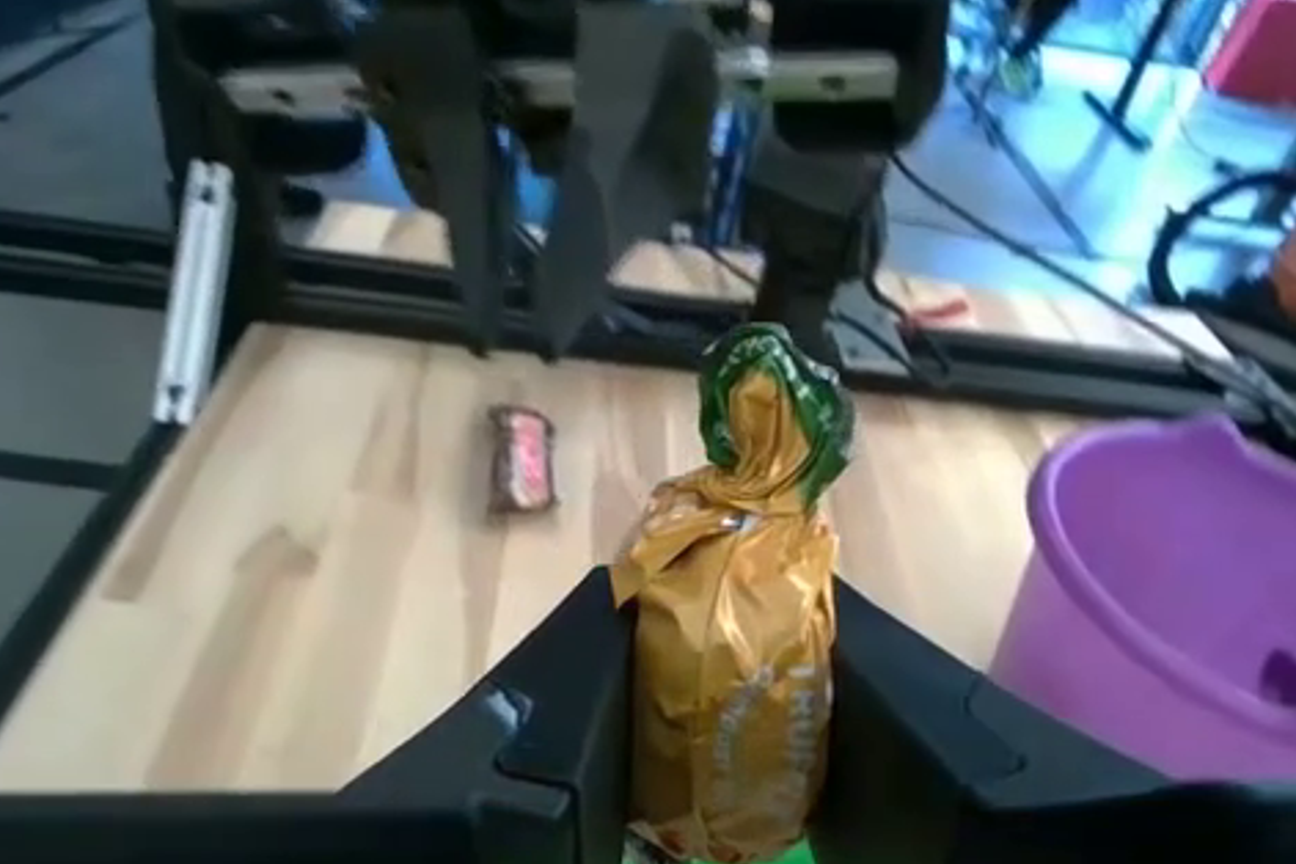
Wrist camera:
Width-wise, the gold-wrapped candy at (730, 609) comes in at 2.2 centimeters.
Measured along its longest side, the gold-wrapped candy at (730, 609) is about 5.3 centimeters.
From the viewpoint of this photo, the gold-wrapped candy at (730, 609) is 8.2 centimeters away.
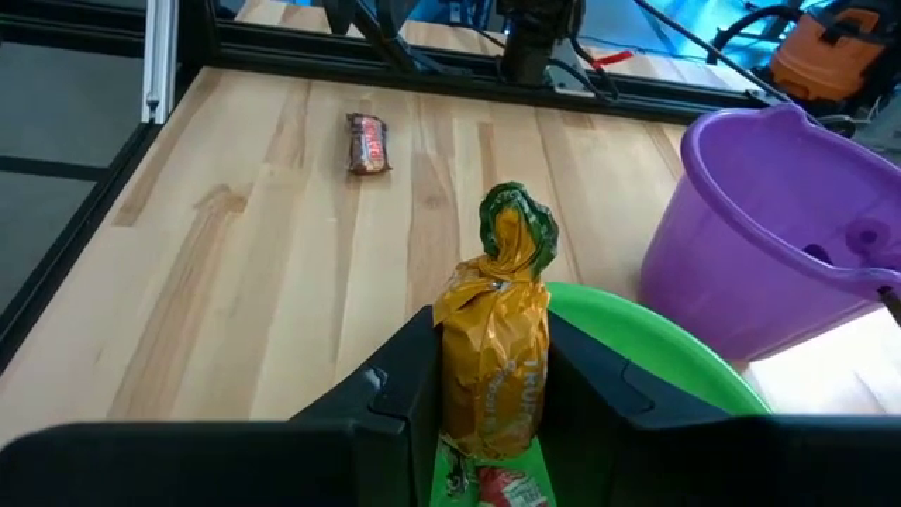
Width-wise, the dark brown bar at (368, 141) comes in at 3.4 centimeters.
From the viewpoint of this photo, the dark brown bar at (368, 141) is 42.1 centimeters away.
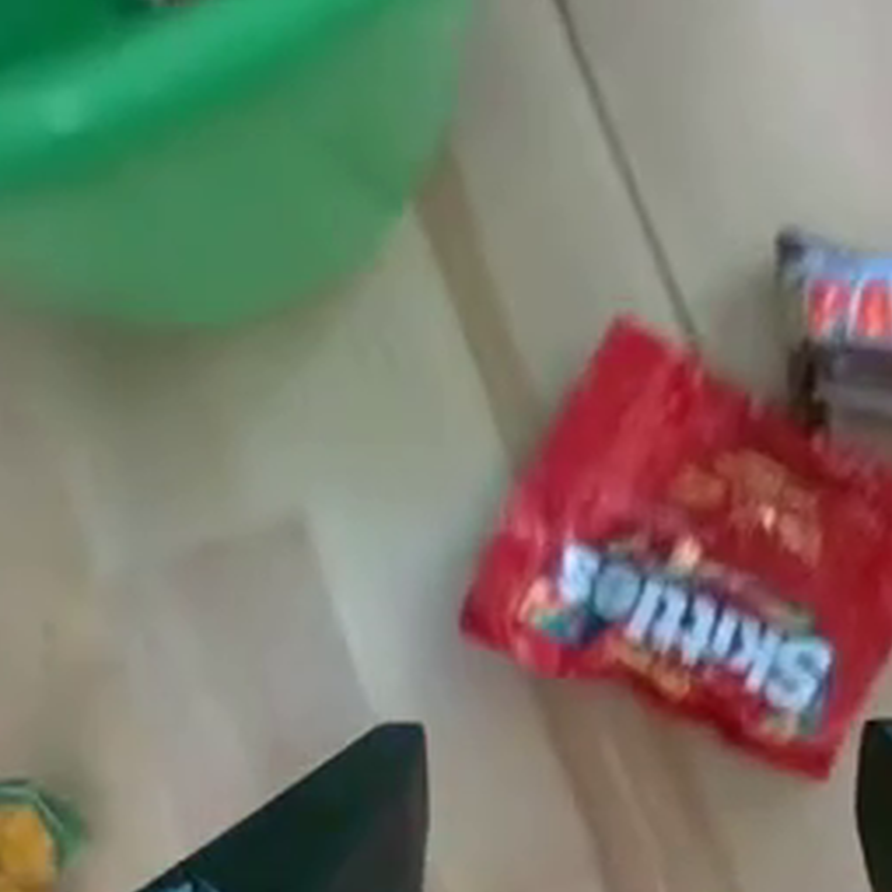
Width-wise, the red packet at (708, 592) comes in at 8.2 centimeters.
From the viewpoint of this photo, the red packet at (708, 592) is 22.7 centimeters away.
